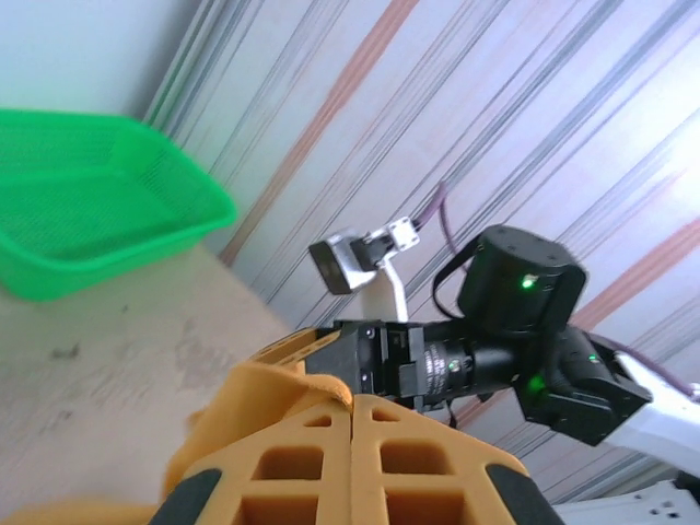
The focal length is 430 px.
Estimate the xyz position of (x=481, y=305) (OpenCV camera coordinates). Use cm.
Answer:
(9.0, 3.0, 28.3)

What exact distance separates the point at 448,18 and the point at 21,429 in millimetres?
709

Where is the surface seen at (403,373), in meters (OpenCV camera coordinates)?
(0.033, 0.065, 0.245)

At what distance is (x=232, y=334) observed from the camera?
646 millimetres

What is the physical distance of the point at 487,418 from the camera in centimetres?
74.7

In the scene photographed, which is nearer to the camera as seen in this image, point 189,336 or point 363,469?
point 363,469

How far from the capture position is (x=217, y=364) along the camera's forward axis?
1.919 ft

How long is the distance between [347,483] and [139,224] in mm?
712

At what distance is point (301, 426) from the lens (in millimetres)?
77

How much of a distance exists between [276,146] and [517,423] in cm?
63.9

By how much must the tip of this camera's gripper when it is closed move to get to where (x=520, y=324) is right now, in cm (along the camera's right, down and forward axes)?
(11.4, 0.8, 18.6)

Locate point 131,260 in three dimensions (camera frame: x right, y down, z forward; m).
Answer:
(-0.278, 0.001, 0.551)

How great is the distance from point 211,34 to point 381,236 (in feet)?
2.06

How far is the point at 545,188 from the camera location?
628 mm

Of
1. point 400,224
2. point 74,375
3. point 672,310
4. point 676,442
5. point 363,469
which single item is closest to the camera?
point 363,469

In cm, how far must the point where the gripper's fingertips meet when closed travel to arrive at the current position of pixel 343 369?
14.0

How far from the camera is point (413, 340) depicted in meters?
0.25

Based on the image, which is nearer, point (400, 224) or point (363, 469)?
point (363, 469)

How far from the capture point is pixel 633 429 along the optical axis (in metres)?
0.31

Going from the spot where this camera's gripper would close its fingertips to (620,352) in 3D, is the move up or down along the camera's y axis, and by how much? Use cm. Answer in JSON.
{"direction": "down", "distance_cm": 4.1}

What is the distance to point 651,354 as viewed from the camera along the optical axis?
64.0 centimetres

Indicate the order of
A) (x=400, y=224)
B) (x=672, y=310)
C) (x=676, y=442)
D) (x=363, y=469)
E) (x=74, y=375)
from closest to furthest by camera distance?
(x=363, y=469) → (x=400, y=224) → (x=676, y=442) → (x=74, y=375) → (x=672, y=310)

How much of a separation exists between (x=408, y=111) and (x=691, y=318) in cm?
51.4

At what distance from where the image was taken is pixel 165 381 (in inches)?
20.35

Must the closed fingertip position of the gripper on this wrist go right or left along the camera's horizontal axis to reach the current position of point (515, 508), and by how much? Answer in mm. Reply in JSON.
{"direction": "right", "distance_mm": 21}

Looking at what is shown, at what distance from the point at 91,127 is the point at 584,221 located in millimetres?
759
